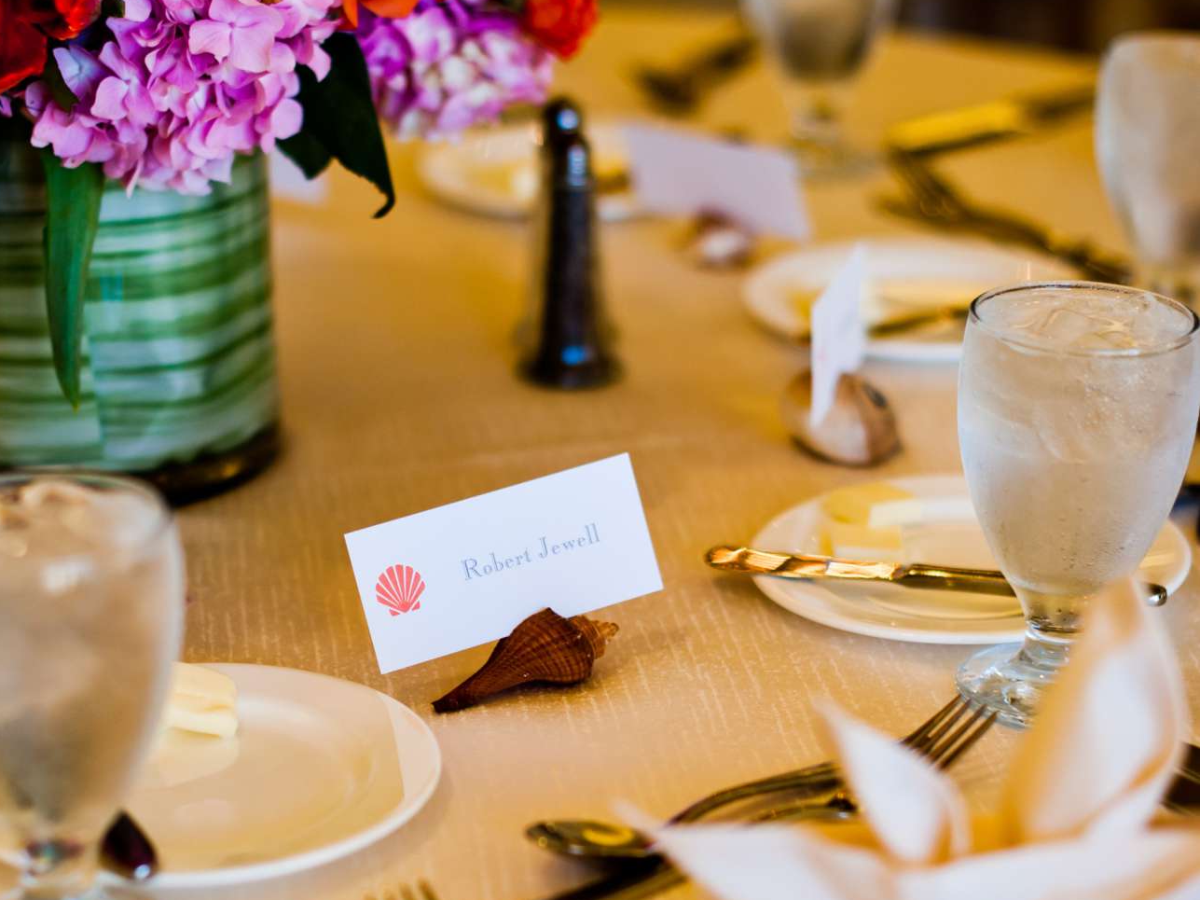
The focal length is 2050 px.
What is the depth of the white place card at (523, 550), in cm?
91.6
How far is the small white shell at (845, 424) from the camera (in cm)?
114.1
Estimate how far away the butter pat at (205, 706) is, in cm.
84.6
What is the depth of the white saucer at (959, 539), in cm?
98.4
